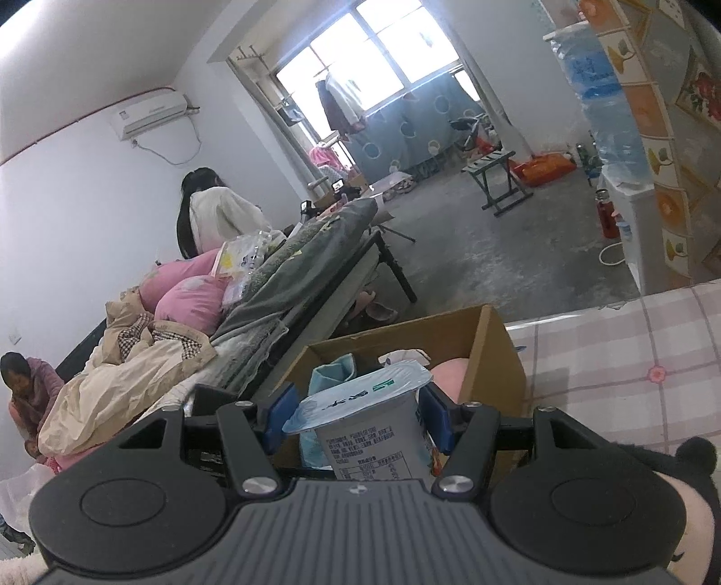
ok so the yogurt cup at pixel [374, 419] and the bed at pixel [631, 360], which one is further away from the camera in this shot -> Comparing the yogurt cup at pixel [374, 419] with the bed at pixel [631, 360], the object at greater depth is the bed.
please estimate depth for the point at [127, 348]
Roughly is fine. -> Judging by eye, the point at [127, 348] is 0.9 meters from the camera.
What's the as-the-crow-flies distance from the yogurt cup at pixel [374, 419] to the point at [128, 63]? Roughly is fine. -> The yogurt cup at pixel [374, 419] and the point at [128, 63] are 3.3 meters apart.
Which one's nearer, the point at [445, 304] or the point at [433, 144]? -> Between the point at [445, 304] and the point at [433, 144], the one closer to the camera is the point at [445, 304].
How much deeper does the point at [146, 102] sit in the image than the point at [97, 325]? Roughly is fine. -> Depth-wise, the point at [146, 102] exceeds the point at [97, 325] by 0.4 meters.
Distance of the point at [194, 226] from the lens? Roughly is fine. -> Measured from the camera, the point at [194, 226] is 1.2 meters away.
